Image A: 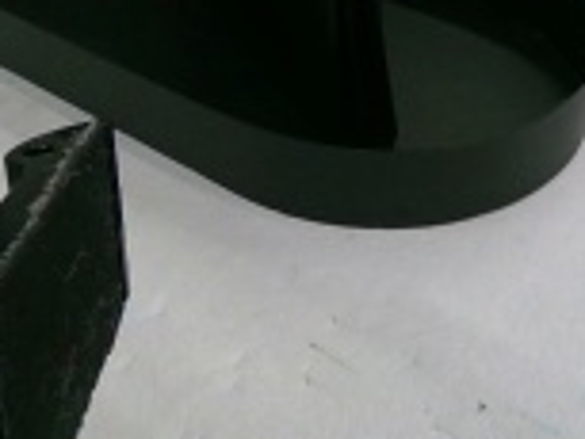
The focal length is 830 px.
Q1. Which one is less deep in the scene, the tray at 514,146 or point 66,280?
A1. point 66,280

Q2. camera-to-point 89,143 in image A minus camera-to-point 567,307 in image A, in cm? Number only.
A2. -12.1

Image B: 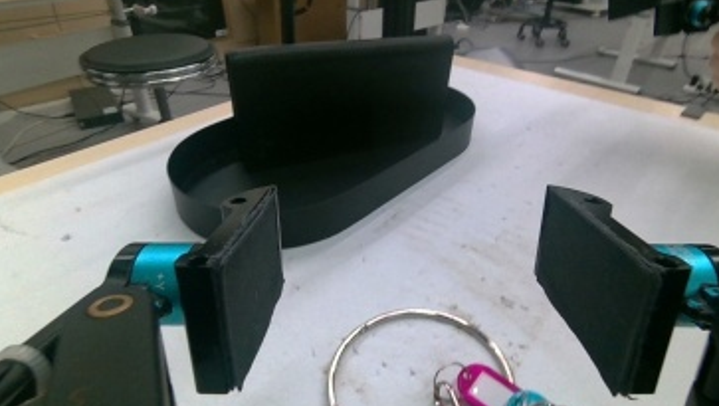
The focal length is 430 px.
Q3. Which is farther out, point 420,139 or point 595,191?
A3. point 420,139

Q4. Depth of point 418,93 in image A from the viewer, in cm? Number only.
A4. 30.4

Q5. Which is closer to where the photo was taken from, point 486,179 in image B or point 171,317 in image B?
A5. point 171,317 in image B

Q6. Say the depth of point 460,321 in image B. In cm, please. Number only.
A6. 22.8

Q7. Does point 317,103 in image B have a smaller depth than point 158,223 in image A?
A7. No

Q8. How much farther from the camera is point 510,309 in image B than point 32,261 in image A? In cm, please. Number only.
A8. 15.4

